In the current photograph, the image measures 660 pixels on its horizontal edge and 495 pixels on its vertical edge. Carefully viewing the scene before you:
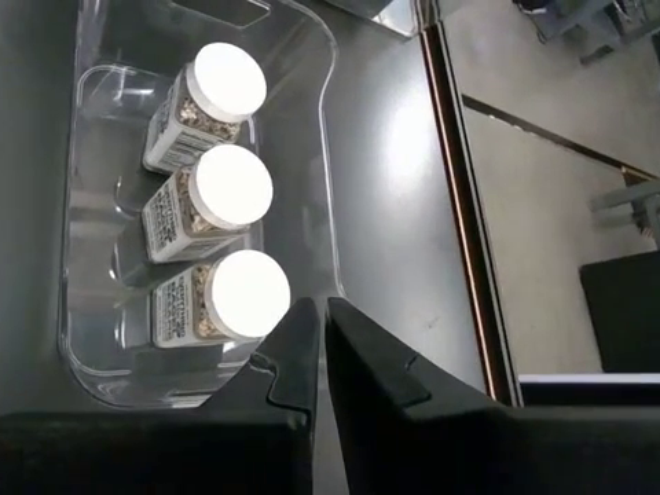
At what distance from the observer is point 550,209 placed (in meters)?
2.539

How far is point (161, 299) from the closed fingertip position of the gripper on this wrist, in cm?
20.5

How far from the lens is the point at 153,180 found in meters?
0.326

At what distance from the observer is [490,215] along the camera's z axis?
217.7cm

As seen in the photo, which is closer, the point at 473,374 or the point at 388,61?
the point at 473,374

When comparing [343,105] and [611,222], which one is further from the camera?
[611,222]

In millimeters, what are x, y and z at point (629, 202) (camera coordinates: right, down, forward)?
(1769, -266, 2816)

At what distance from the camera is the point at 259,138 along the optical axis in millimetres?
391

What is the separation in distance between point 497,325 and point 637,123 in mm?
4064

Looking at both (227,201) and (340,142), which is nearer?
(227,201)

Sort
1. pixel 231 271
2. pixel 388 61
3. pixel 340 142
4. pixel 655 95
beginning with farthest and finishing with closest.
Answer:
1. pixel 655 95
2. pixel 388 61
3. pixel 340 142
4. pixel 231 271

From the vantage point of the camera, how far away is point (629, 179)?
3327 mm

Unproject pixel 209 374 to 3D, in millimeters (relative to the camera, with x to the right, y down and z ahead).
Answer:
(-87, 91, 316)

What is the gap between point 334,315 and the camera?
3.75 inches

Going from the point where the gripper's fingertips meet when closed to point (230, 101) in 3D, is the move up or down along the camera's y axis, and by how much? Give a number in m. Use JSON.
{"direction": "up", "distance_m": 0.102}

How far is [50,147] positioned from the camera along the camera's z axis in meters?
0.286

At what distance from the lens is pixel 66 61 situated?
1.009ft

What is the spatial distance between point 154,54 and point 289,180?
13.9 cm

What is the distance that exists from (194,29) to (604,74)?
4.105 meters

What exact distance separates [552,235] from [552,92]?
1.067m

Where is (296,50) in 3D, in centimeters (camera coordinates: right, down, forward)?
(-2.5, -14.6, 33.1)

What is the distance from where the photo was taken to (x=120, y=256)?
29.8 centimetres

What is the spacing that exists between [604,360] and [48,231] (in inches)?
106.94

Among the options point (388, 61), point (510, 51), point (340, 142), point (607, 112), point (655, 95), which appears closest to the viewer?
point (340, 142)

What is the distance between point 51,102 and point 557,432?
1.158 ft

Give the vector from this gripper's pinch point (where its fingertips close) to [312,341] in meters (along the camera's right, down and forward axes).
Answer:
(-0.004, -0.001, -0.029)

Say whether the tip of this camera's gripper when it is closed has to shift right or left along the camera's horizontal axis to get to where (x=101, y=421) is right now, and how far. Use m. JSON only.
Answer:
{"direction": "left", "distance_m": 0.018}
